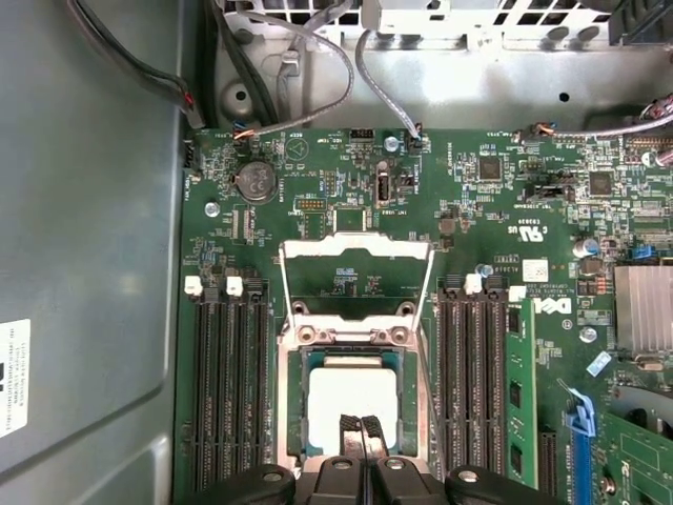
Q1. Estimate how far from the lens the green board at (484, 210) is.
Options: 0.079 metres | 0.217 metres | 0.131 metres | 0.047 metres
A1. 0.217 metres

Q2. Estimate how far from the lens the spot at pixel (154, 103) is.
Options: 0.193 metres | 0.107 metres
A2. 0.193 metres

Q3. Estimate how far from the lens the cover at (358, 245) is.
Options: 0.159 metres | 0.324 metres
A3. 0.159 metres

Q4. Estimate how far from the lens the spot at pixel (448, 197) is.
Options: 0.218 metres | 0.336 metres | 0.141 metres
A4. 0.218 metres

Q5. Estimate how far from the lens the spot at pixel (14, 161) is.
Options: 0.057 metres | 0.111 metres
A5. 0.111 metres

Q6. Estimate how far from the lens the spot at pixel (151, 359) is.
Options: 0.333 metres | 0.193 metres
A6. 0.193 metres

